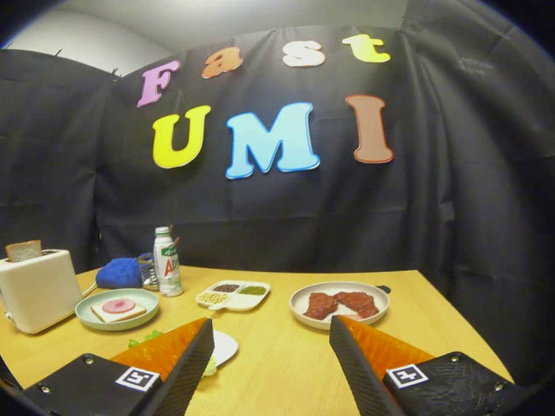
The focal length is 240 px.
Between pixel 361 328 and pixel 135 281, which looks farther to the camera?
pixel 135 281

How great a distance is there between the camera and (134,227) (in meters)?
0.836

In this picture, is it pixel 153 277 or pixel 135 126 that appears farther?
pixel 135 126

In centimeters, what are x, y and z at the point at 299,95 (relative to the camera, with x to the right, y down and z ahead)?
(7.0, -41.5, 68.0)

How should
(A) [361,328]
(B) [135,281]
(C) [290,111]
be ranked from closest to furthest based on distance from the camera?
1. (A) [361,328]
2. (B) [135,281]
3. (C) [290,111]

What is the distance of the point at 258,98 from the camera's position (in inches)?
28.71

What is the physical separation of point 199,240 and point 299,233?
0.353 meters

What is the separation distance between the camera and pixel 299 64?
64.9 centimetres

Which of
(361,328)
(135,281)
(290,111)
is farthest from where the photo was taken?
(290,111)

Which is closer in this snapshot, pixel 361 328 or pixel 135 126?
pixel 361 328

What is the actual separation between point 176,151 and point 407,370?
938mm

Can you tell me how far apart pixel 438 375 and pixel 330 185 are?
640 mm

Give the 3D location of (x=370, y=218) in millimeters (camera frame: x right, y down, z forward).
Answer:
(263, 31, 631)

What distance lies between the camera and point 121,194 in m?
0.812

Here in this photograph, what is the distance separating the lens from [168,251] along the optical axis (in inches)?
19.18

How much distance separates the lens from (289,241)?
0.705 meters

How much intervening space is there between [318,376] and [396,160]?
623 millimetres

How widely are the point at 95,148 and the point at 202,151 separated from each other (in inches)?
18.31

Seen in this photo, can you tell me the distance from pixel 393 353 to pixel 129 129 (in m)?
1.071

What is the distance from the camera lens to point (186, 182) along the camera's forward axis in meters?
0.809

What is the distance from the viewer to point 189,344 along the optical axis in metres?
0.089

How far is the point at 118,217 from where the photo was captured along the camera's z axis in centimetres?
80.7

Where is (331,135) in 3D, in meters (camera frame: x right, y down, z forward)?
(0.158, -0.245, 0.654)
